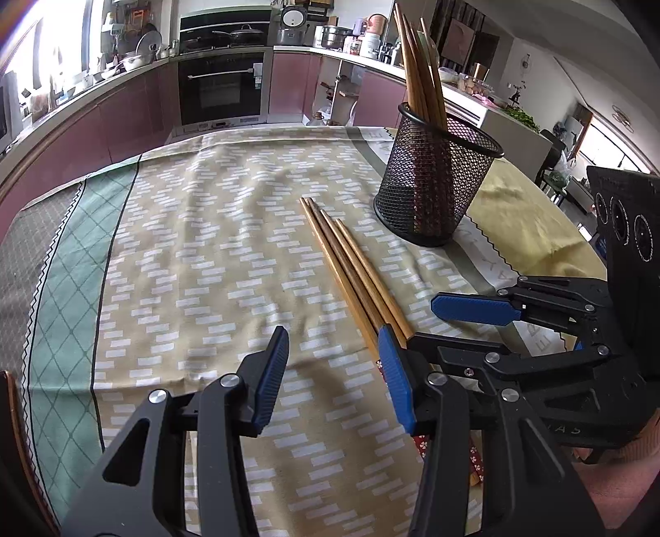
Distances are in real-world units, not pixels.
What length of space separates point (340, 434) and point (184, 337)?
0.100m

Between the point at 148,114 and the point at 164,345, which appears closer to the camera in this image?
the point at 164,345

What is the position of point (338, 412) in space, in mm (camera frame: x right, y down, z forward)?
(3, 74, 115)

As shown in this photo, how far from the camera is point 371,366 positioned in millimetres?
134

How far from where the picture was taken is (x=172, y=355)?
11.5 cm

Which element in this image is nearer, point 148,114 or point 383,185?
point 383,185

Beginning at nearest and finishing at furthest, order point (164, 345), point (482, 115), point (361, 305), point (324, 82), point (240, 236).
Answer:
point (164, 345)
point (361, 305)
point (240, 236)
point (482, 115)
point (324, 82)

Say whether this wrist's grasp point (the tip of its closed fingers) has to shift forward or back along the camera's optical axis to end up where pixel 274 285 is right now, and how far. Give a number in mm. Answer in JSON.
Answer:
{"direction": "forward", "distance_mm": 28}

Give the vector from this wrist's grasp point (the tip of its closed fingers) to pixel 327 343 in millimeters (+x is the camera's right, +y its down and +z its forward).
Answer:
(-3, 9, 9)

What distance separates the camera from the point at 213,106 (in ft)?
5.819

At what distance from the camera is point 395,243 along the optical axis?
201mm

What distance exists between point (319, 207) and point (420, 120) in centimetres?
11.0

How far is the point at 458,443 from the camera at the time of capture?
4.7 cm

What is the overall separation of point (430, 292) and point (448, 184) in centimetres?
7.9

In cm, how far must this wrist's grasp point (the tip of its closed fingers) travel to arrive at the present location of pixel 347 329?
1.9

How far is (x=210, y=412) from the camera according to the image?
61mm

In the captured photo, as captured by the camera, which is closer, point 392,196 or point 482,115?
point 392,196

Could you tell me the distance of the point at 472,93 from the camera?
743 millimetres

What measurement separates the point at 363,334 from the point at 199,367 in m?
0.095

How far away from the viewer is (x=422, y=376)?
0.076 meters

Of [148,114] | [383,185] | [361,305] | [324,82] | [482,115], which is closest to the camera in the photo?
[361,305]

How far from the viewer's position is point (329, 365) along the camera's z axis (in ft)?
0.431

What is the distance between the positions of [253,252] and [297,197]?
0.244ft

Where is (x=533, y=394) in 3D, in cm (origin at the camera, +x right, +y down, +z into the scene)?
(8.0, 5.1, 6.8)

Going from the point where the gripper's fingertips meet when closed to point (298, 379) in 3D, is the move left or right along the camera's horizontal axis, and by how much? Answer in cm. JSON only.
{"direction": "left", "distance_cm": 1.8}

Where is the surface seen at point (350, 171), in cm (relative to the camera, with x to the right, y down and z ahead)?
(1.8, -10.4, 26.2)

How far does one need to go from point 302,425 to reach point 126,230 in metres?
0.201
